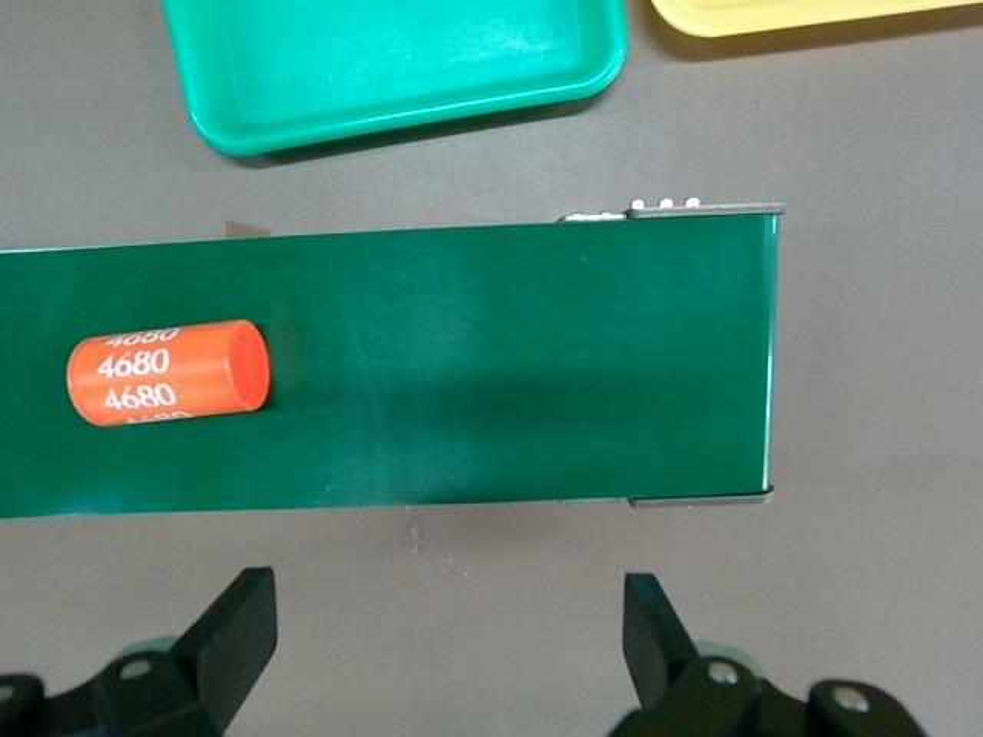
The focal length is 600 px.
1. Is the orange cylinder's width bigger than 9 cm?
no
